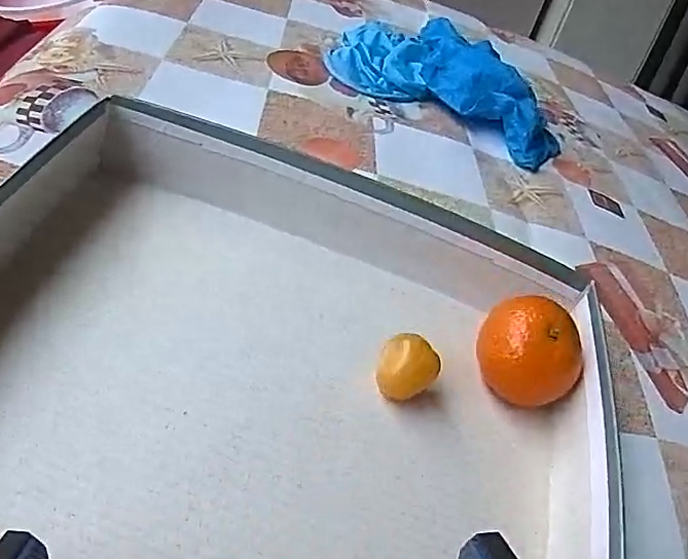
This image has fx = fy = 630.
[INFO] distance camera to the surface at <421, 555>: 17.0 cm
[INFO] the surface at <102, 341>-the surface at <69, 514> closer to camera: the surface at <69, 514>
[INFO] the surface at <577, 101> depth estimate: 53.3 cm
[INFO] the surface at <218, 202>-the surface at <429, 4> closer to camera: the surface at <218, 202>
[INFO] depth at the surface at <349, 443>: 19.1 cm
